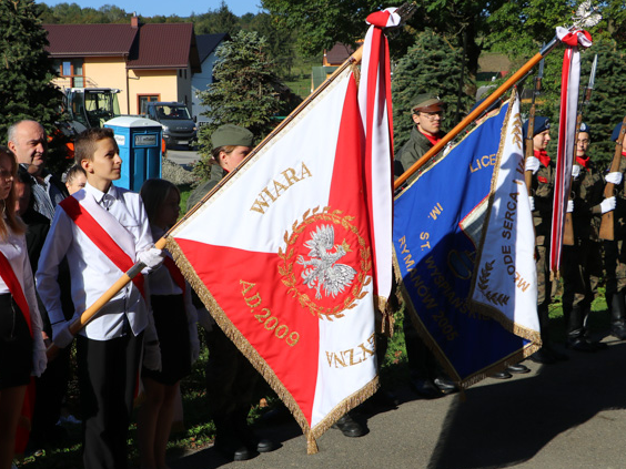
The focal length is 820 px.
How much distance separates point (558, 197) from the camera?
5.20m

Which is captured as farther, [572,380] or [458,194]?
[572,380]

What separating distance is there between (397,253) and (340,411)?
1535 mm

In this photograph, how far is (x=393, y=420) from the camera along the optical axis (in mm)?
5852

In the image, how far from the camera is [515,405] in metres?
6.28

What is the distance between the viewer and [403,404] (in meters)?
6.25

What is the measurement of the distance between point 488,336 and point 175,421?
2001 millimetres

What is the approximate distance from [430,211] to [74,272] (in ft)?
7.64

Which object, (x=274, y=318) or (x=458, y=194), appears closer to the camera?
(x=274, y=318)

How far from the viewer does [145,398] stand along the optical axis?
452cm

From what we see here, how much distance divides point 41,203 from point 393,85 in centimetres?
816

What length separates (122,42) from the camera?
185 feet

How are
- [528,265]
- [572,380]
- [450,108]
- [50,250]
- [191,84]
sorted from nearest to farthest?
[50,250] < [528,265] < [572,380] < [450,108] < [191,84]

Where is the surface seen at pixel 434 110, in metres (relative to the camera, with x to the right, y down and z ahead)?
(0.92, -0.94, 6.34)

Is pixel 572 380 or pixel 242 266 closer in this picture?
pixel 242 266

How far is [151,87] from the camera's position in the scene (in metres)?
57.2

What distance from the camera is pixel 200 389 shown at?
6571mm

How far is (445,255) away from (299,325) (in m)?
1.49

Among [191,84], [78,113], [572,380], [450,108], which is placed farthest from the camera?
[191,84]

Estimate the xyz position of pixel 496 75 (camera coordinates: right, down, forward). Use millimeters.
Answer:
(7234, -6259, 33196)

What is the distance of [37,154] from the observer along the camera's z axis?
487cm

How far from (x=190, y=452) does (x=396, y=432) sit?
142cm

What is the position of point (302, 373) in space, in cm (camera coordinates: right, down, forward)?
(-5, 69, 409)
